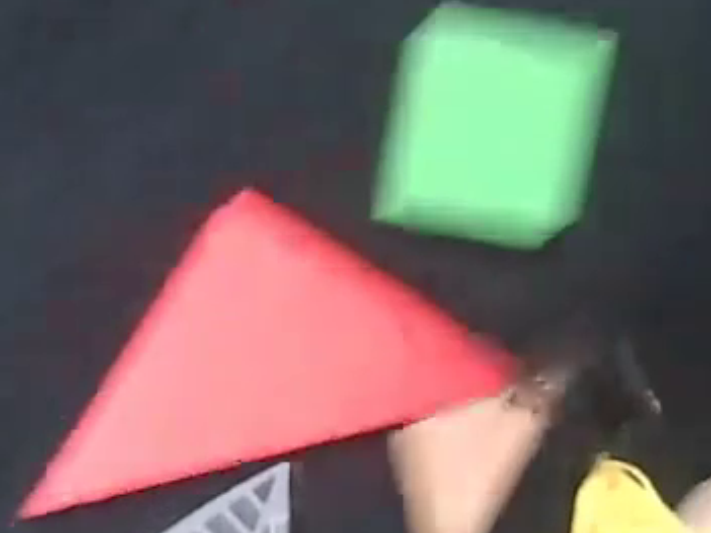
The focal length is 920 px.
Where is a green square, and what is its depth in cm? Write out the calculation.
Location: (499, 100)
Edges: (472, 237), (515, 14)
Apparent size = sqrt((515 - 472)**2 + (237 - 14)**2) = 227 px
Real size ~ 4.3 cm
Distance from the camera = focal length * real size / apparent size = 920 * 4.3 / 227 = 17.4 cm
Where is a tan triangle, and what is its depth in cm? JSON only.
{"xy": [458, 461], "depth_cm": 18.1}
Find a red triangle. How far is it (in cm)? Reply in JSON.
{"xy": [278, 345], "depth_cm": 17.1}
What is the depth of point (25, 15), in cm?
16.8
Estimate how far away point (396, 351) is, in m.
0.17
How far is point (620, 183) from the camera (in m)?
0.18
